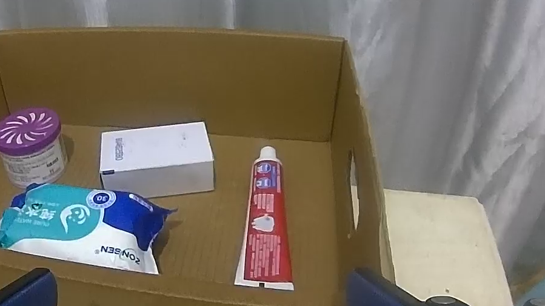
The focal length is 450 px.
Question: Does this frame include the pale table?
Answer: yes

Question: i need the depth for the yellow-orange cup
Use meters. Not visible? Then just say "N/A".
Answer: N/A

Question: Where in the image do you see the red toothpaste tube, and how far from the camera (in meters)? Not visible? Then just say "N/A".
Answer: (266, 220), 0.324 m

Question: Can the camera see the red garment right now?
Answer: no

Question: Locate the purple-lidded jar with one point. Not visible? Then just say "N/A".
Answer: (30, 149)

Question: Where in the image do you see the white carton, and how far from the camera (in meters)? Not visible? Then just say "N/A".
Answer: (156, 157), 0.360 m

